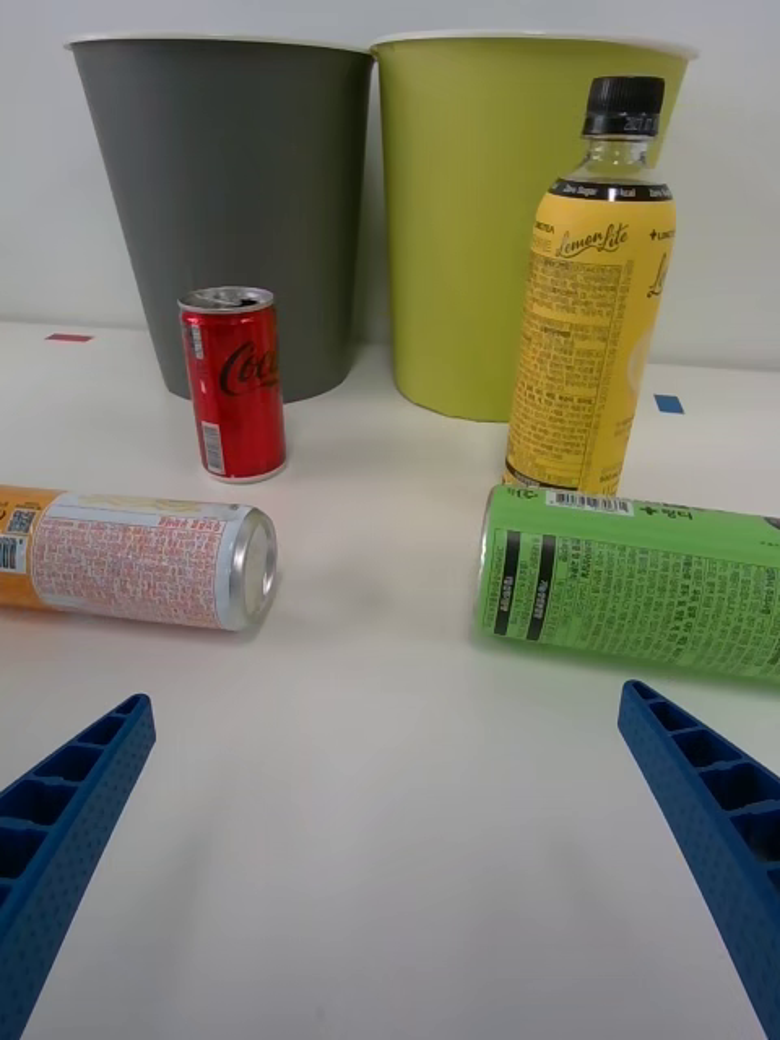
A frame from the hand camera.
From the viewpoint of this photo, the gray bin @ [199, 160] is 38.3 centimetres away.
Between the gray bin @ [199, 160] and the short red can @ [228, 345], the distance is 13.6 centimetres.
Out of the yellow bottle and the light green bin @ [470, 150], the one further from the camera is the light green bin.
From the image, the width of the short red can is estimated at 4.9 centimetres.
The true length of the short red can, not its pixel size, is 11.3 centimetres.
